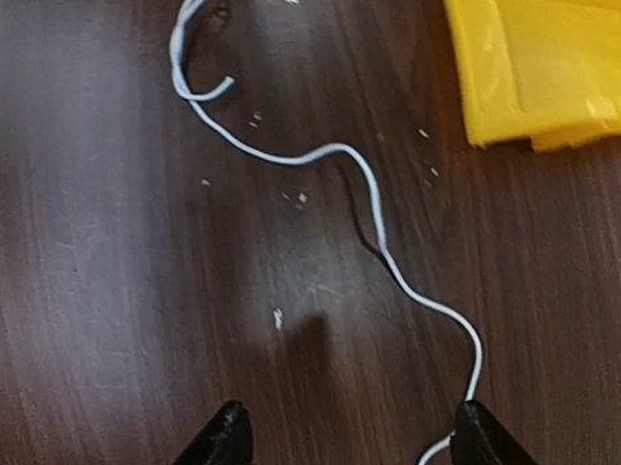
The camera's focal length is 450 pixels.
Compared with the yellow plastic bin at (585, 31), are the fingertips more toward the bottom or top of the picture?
bottom
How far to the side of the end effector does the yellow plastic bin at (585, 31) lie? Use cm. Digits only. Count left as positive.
-16.8
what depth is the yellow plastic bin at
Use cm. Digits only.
27.8
